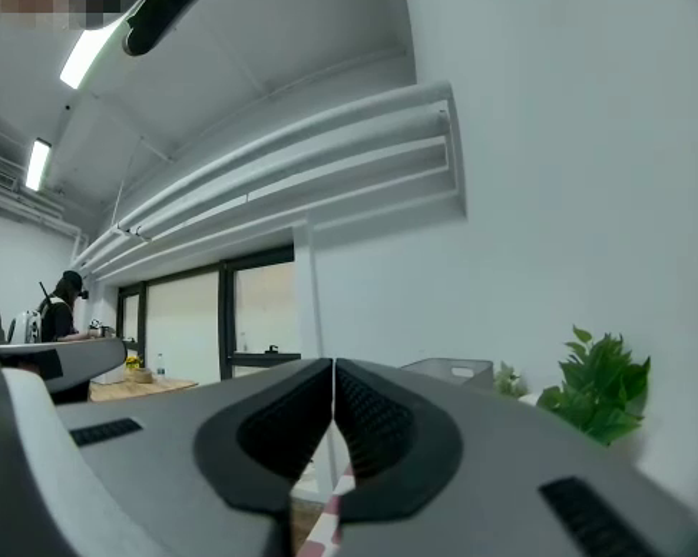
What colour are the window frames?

Black or very dark

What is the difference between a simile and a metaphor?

A simile compares things using words such as "like" or "as", while a metaphor describes one thing as if it were another.

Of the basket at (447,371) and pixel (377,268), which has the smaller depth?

basket at (447,371)

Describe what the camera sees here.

The view looks past a gripper with two dark, textured fingers into a white room with pipes along the wall and long lights on the ceiling. A row of dark-framed windows runs along the wall, with a wooden surface below holding a bottle and some yellow flowers. A person in dark clothing and a cap stands at the far left, and a grey bin and a leafy green plant are on the right.

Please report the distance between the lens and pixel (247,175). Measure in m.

1.1

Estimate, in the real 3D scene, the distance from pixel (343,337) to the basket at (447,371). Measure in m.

0.6

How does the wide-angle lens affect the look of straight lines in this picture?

They look curved, especially the pipes

